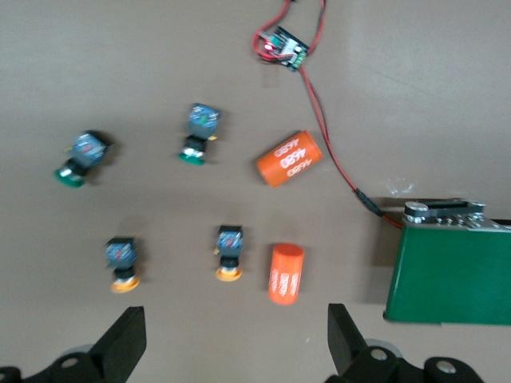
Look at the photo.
Can u tell how long the orange cylinder at (297, 153) is
Reply in plain English.
It comes to about 3.2 in.
Give your best guess for how wide the orange cylinder at (297, 153) is. Reply in plain English.
1.7 in
Along the viewing direction, how far away is the orange cylinder at (297, 153)? Reply in plain English.
It's about 15.7 in away.
